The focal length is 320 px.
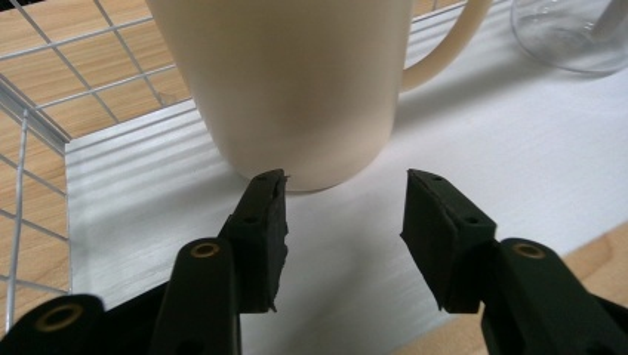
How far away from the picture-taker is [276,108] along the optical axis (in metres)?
0.100

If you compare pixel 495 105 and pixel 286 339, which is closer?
pixel 286 339

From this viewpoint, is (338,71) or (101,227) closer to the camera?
(338,71)

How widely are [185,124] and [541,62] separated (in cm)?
19.6

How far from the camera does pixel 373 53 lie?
94 mm

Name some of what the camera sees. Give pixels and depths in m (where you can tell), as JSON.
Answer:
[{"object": "mug", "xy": [296, 82], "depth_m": 0.092}, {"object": "glass", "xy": [569, 34]}]

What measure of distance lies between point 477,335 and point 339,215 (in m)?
0.071

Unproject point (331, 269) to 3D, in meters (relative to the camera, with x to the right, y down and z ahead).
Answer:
(0.007, 0.036, 0.126)

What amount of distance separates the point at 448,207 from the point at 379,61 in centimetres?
5.0

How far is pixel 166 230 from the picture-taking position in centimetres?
13.8

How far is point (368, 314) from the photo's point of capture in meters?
0.118

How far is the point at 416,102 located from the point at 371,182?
2.13 inches

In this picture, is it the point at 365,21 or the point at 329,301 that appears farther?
the point at 329,301

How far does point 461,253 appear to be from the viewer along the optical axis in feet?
0.231

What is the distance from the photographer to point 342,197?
0.141 m

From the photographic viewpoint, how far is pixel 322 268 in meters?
0.127

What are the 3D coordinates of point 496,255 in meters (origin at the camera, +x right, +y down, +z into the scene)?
(0.038, 0.016, 0.067)

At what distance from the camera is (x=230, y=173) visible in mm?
151
